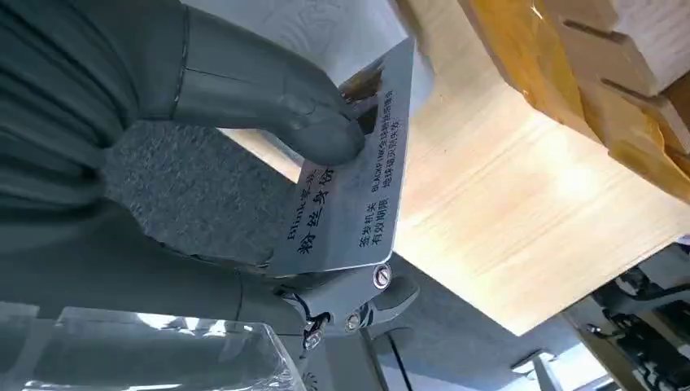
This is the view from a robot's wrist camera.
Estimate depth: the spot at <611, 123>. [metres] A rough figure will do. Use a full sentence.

The range from the camera to the spot at <611, 123> is 0.14 metres.

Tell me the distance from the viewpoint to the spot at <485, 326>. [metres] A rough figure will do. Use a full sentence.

The distance from the camera to the spot at <485, 326> is 2.33 metres.

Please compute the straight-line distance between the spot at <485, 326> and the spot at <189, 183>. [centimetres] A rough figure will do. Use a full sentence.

The distance separating the spot at <485, 326> and the spot at <189, 183> is roughly 210 centimetres.

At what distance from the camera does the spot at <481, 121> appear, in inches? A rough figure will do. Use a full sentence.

Looking through the camera, the spot at <481, 121> is about 9 inches away.

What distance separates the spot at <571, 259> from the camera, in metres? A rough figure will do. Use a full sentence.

The spot at <571, 259> lies at roughly 0.40 metres from the camera.

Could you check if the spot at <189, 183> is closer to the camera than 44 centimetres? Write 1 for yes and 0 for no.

0

